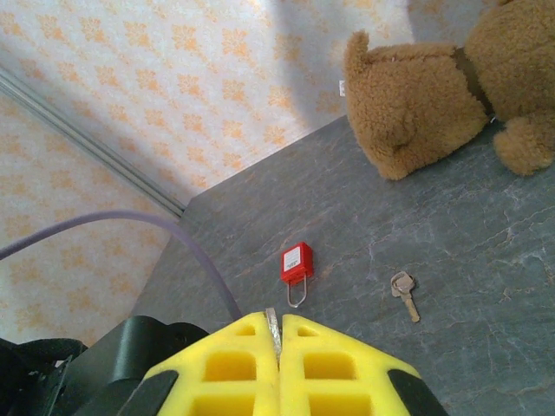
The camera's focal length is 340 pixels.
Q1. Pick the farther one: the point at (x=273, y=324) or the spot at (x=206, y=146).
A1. The spot at (x=206, y=146)

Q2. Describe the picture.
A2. A yellow-fingered gripper is over a dark grey marbled surface with a red padlock, a key and a brown plush toy, next to a patterned wall.

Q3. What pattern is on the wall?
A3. The wall has a repeating orange floral pattern on a pale background.

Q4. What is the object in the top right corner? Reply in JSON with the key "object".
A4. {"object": "brown plush toy"}

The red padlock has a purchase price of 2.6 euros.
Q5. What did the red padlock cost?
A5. The red padlock cost 2.6 euros.

